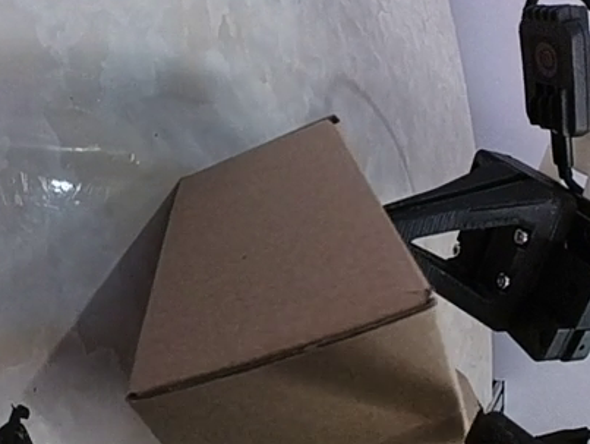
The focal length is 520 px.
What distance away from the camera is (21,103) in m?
0.132

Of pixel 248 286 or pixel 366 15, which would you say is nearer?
pixel 248 286

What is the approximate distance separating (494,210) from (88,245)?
14.9 centimetres

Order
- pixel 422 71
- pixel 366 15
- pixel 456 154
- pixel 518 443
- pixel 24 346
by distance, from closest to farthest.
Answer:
pixel 518 443, pixel 24 346, pixel 366 15, pixel 422 71, pixel 456 154

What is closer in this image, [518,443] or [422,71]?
[518,443]

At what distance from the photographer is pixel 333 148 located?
162 millimetres

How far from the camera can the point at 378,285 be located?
0.097 meters

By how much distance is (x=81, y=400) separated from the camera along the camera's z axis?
0.461ft

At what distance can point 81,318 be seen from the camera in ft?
0.474

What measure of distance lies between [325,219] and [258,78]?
13.3 cm

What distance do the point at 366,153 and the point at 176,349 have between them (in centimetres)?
25.9

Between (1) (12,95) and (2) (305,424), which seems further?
(1) (12,95)

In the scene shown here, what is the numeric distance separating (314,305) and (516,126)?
0.713 m

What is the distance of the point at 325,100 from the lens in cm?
29.6

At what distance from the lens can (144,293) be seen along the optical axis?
0.550 ft

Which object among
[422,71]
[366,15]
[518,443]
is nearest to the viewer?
[518,443]

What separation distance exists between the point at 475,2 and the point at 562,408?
2.091ft

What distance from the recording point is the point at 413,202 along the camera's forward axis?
0.668 feet

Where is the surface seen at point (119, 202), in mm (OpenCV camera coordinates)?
(-57, -6, 162)

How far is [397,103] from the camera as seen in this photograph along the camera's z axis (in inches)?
16.06

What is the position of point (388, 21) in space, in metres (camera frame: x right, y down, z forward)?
(0.083, -0.171, 0.417)

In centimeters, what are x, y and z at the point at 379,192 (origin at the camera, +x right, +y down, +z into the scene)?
(5.8, -2.0, 35.0)

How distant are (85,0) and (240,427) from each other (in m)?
0.141
